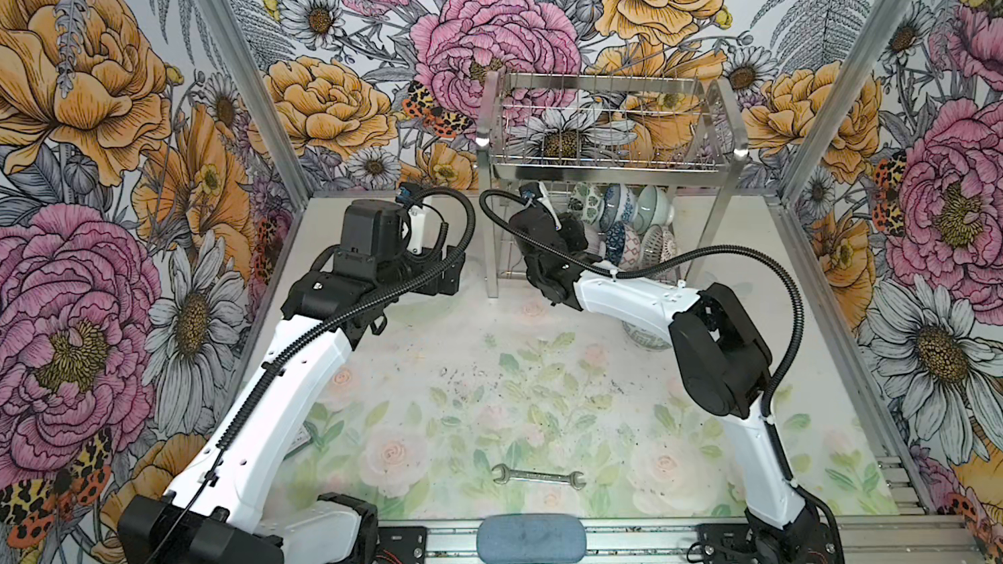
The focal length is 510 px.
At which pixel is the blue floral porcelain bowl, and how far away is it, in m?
(628, 200), 1.053 m
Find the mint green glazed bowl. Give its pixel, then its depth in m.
(653, 206), 1.052 m
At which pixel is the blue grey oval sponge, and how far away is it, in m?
(501, 540), 0.745 m
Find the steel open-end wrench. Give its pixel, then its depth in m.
(507, 473), 0.822 m
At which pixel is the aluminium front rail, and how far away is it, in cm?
(878, 551), 78.3 cm
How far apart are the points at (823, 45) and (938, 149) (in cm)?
30.0
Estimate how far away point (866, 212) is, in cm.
100.8
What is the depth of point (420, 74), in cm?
102.0
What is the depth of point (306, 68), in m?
1.005
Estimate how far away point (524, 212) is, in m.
0.797
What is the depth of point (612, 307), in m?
0.689
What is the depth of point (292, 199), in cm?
121.5
